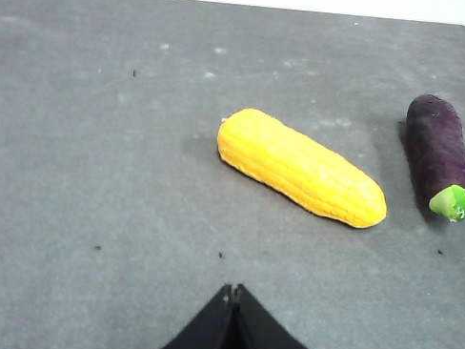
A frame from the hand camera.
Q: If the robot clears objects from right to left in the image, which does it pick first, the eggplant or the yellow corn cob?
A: The eggplant
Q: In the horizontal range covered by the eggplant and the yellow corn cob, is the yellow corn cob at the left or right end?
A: Left
